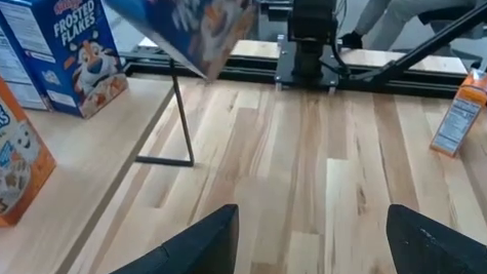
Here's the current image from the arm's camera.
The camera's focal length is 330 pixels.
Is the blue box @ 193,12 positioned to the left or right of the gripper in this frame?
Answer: Left.
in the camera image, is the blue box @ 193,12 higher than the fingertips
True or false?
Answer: True.
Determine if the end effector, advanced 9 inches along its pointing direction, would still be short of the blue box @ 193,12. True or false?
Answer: False.
